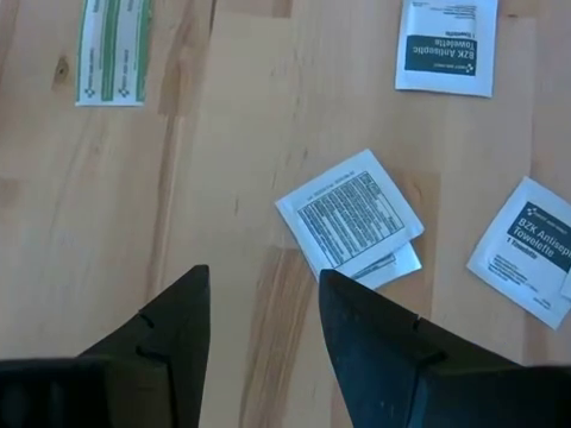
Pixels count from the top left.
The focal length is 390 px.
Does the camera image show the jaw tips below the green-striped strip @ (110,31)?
yes
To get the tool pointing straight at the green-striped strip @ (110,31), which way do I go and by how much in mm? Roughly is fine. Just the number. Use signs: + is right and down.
-83, -81
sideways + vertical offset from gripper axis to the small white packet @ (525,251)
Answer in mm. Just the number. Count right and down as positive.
132, 24
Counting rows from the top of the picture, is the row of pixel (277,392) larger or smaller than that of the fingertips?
larger
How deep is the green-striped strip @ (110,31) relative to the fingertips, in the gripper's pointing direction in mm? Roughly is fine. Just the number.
148
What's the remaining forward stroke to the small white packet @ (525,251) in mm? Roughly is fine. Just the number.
74
